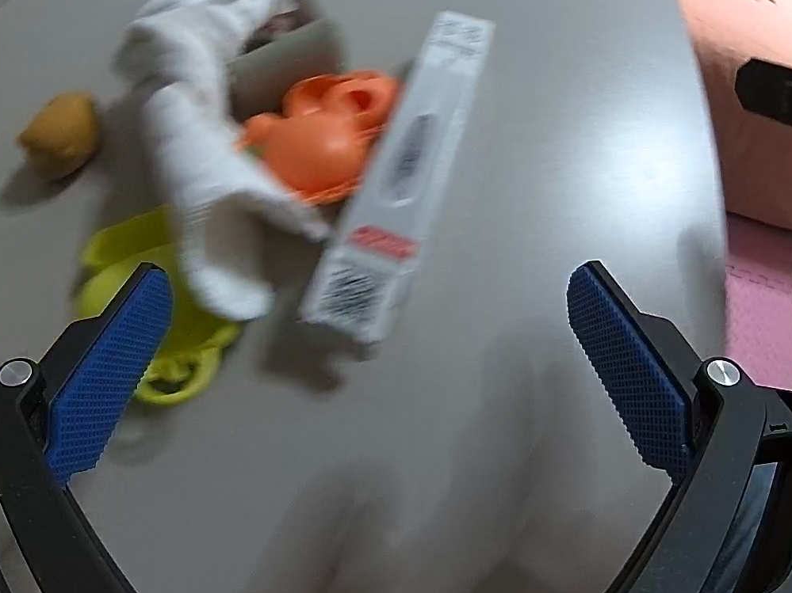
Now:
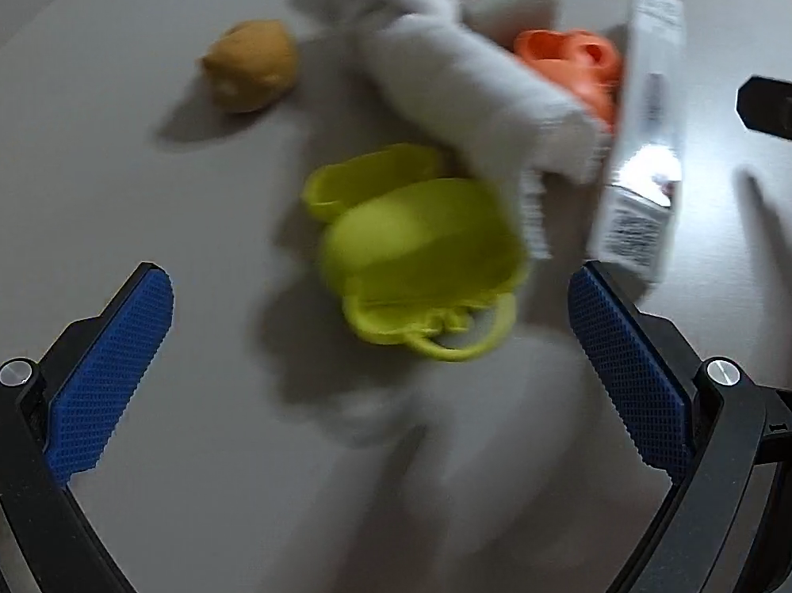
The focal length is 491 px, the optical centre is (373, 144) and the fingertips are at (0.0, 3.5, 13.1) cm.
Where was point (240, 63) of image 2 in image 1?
[42, 140]
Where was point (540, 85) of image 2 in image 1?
[225, 161]
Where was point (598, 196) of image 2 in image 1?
[321, 255]
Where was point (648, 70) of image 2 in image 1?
[418, 111]
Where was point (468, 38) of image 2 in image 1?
[188, 113]
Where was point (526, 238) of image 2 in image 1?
[215, 302]
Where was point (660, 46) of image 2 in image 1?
[445, 80]
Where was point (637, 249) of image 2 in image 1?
[358, 308]
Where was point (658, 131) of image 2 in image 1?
[408, 181]
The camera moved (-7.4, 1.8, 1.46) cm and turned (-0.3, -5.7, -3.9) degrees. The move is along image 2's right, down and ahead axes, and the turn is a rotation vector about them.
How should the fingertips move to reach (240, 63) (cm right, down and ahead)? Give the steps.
Match in image 1: (42, 140)
Lens distortion: too large to triangulate
Depth ≈ 17.4 cm
Right of the camera ≈ -4.9 cm
Down from the camera ≈ -3.0 cm
Offset = (right, down, depth) - fingertips = (-4.9, -3.0, 17.4) - (0.0, 3.5, 13.1) = (-4.9, -6.5, 4.3) cm
Between the fingers? no
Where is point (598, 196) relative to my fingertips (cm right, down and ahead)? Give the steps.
Match in image 1: (321, 255)
Lens distortion: too large to triangulate
Depth ≈ 15.7 cm
Right of the camera ≈ 7.8 cm
Down from the camera ≈ 1.8 cm
Offset = (right, down, depth) - fingertips = (7.8, 1.8, 15.7) - (0.0, 3.5, 13.1) = (7.8, -1.7, 2.6) cm
Between the fingers? no
